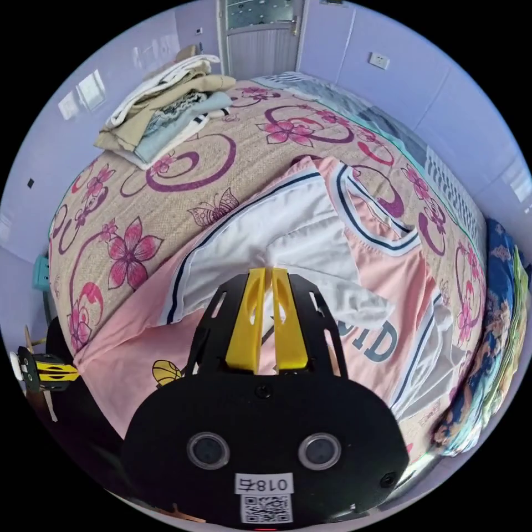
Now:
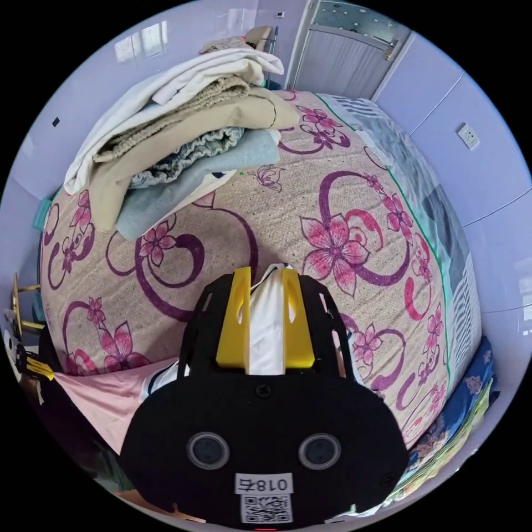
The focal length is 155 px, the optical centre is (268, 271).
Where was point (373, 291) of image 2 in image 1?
[329, 144]
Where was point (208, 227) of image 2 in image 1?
[197, 145]
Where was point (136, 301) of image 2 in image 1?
[148, 199]
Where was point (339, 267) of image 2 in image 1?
[293, 136]
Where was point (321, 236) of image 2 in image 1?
[273, 128]
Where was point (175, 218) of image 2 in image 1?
[174, 151]
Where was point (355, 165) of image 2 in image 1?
[288, 102]
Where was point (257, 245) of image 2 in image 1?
[233, 139]
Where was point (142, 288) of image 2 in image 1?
[153, 189]
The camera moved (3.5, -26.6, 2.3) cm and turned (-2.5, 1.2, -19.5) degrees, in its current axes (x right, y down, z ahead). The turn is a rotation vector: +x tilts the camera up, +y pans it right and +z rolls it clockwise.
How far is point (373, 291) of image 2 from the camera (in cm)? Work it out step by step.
In image 1: (329, 144)
Lens distortion: too large to triangulate
Estimated depth ≈ 23.3 cm
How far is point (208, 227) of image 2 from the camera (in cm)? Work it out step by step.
In image 1: (197, 145)
Lens distortion: too large to triangulate
Estimated depth ≈ 22.3 cm
